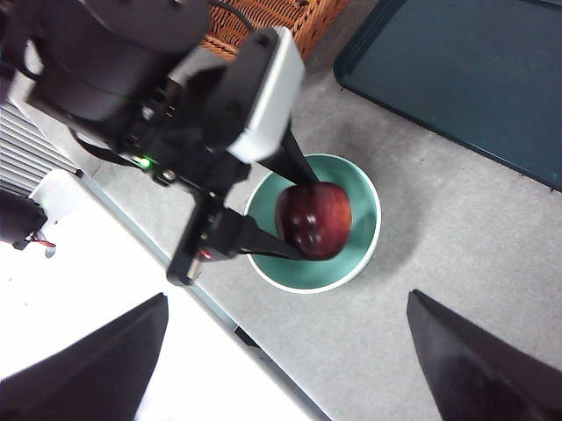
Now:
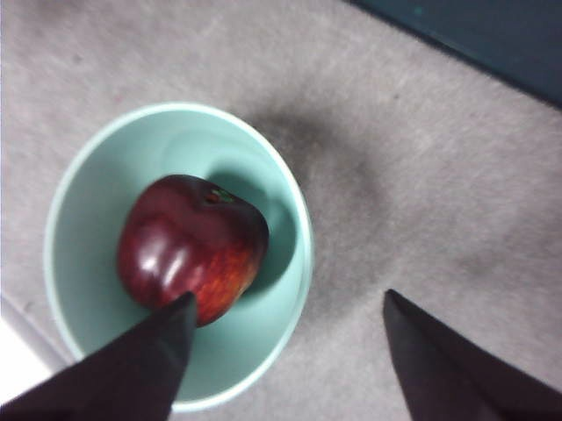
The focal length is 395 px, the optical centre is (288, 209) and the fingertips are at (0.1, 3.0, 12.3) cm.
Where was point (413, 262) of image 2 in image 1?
[431, 243]
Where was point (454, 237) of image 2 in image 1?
[453, 229]
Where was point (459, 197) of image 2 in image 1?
[456, 209]
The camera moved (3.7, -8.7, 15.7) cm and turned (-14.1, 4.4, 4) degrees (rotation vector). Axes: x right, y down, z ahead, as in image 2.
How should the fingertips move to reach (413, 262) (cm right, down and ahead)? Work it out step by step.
In image 1: (431, 243)
Lens distortion: small
Without the rotation = (431, 243) rotated by (14.1, -4.4, -4) degrees = (398, 137)
Shift in y = 137 - 262 = -125 px
Pixels from centre = 137 - 209 = -72 px
Depth = (focal length · move down - pixels from centre · move ahead) / shift = (395 · (-8.7) - (-72) · 15.7) / (-125) = (-3436.5 - (-1130.4)) / (-125) = -2306.1 / (-125) = 18.4 cm
Right of the camera = (x - centre x) · depth / focal length = (413 - 288) · 18.4 / 395 = 5.8 cm
Down from the camera = (y - centre y) · depth / focal length = (262 - 209) · 18.4 / 395 = 2.5 cm
From the fingertips = (right, down, depth) - fingertips = (5.8, 2.5, 18.4) - (0.1, 3.0, 12.3) = (5.7, -0.5, 6.1) cm
Would closing now pinch that exact spot? no
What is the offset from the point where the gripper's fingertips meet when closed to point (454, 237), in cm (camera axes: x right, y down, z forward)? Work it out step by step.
In image 1: (453, 229)
Lens distortion: small
Without the rotation = (453, 229) rotated by (14.1, -4.4, -4) degrees = (419, 121)
Shift in y = 121 - 237 = -116 px
Pixels from centre = 121 - 209 = -88 px
Depth = (focal length · move down - pixels from centre · move ahead) / shift = (395 · (-8.7) - (-88) · 15.7) / (-116) = (-3436.5 - (-1381.6)) / (-116) = -2054.9 / (-116) = 17.7 cm
Right of the camera = (x - centre x) · depth / focal length = (454 - 288) · 17.7 / 395 = 7.4 cm
Down from the camera = (y - centre y) · depth / focal length = (237 - 209) · 17.7 / 395 = 1.3 cm
From the fingertips = (right, down, depth) - fingertips = (7.4, 1.3, 17.7) - (0.1, 3.0, 12.3) = (7.3, -1.7, 5.4) cm
Would closing now pinch that exact spot? no
